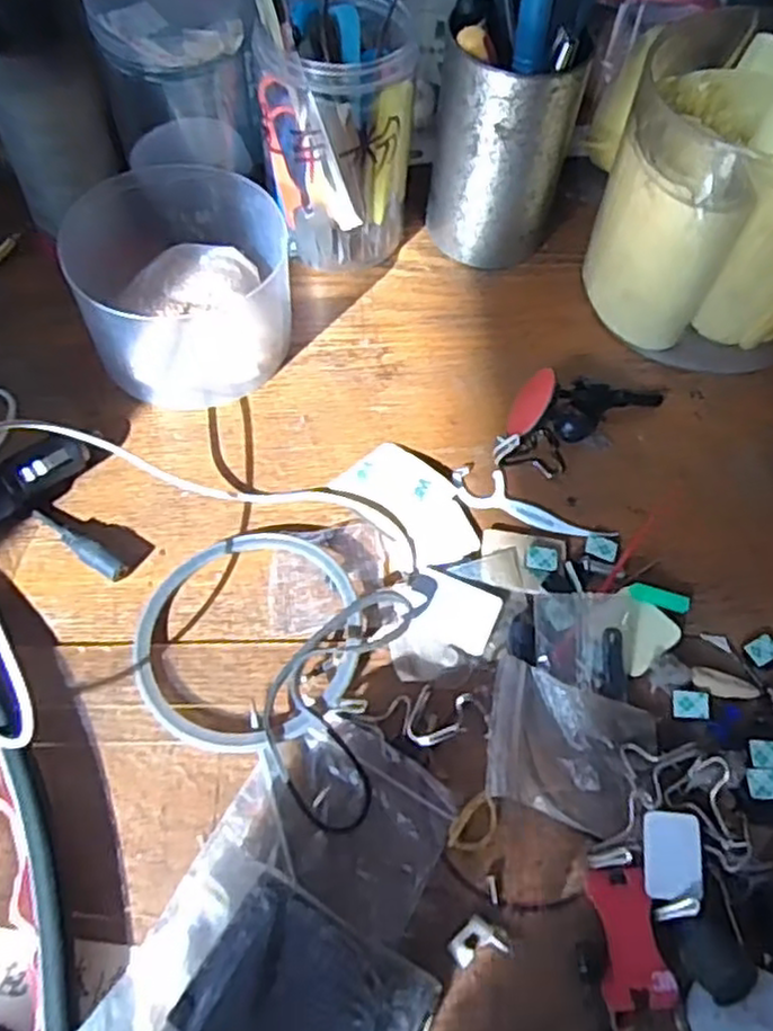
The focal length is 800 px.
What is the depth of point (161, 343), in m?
0.35
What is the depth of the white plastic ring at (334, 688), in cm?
30.5
